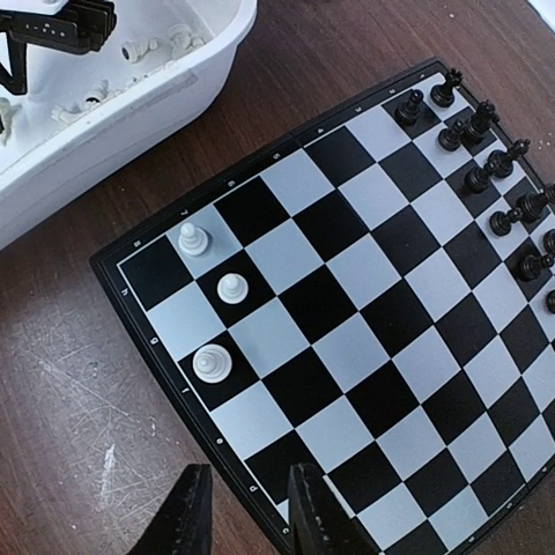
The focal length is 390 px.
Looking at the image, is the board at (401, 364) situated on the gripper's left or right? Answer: right
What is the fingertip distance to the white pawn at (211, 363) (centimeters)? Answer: 10.3
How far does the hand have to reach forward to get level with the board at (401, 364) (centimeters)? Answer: 9.8
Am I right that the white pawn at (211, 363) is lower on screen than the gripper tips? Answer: no
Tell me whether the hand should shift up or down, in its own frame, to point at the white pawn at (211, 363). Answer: down
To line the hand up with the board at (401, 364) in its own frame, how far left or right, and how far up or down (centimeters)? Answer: right by 8.3, down by 3.6
